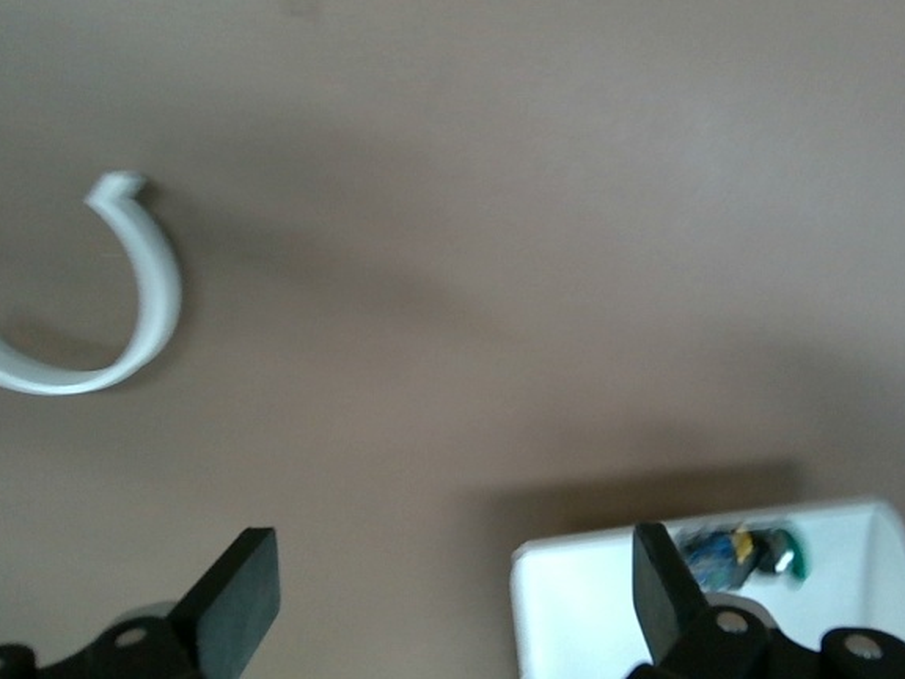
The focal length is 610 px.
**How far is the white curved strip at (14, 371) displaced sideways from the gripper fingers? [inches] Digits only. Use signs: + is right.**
-13

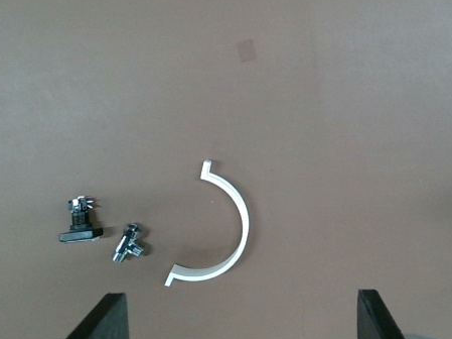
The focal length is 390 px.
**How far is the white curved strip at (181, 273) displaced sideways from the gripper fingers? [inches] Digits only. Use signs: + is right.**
-5

